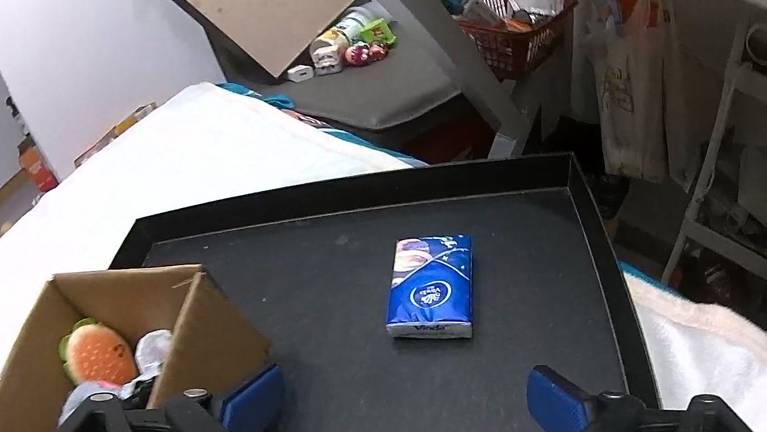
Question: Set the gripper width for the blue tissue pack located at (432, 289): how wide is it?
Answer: Around 5cm across.

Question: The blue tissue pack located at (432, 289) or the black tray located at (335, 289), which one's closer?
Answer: The blue tissue pack is closer to the camera.

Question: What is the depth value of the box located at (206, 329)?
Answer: I'd estimate 19cm.

